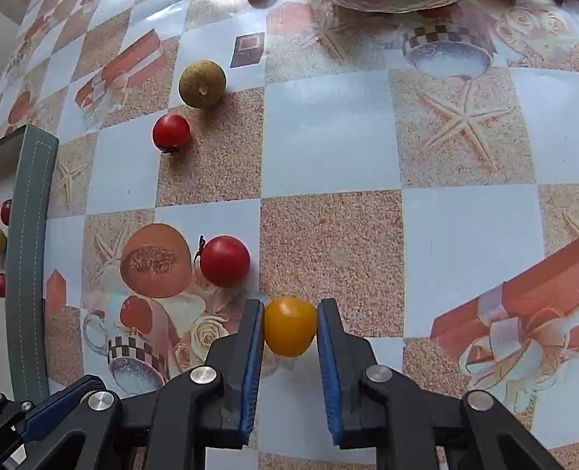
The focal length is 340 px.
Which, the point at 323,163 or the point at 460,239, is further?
the point at 323,163

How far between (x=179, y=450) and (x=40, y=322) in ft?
0.76

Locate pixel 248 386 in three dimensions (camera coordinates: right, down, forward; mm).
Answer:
(-10, 39, 79)

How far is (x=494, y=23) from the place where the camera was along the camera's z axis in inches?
5.31

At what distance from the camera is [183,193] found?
0.18 m

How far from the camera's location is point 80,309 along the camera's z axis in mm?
194

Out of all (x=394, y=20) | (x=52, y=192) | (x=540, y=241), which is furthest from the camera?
(x=52, y=192)

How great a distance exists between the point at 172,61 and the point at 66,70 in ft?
0.51

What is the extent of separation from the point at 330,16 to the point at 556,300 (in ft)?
0.63

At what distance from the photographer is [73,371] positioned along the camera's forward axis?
0.19 m

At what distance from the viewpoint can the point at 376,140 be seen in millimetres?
149

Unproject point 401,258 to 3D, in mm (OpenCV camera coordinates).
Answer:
(48, 10, 139)

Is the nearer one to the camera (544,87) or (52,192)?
(544,87)

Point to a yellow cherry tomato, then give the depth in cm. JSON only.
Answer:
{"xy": [289, 326], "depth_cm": 11.5}

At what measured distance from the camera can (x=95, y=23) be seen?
0.810 feet

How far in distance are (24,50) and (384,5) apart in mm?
484

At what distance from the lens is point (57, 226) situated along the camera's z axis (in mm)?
214

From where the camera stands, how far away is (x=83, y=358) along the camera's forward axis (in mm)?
190
